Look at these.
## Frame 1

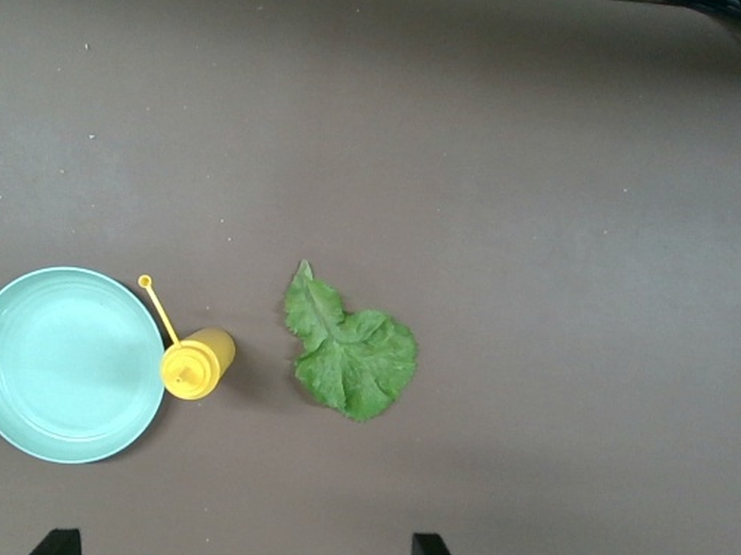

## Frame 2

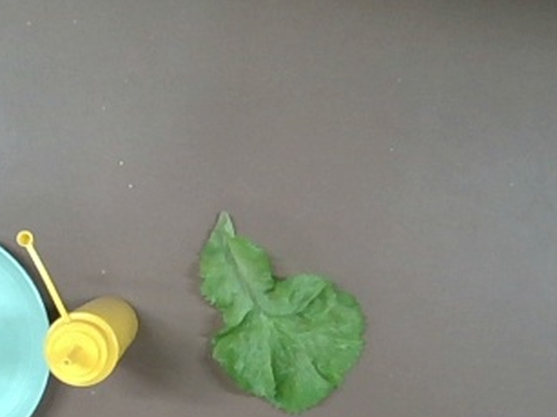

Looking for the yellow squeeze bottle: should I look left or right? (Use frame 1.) left
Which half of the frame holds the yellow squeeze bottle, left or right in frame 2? left
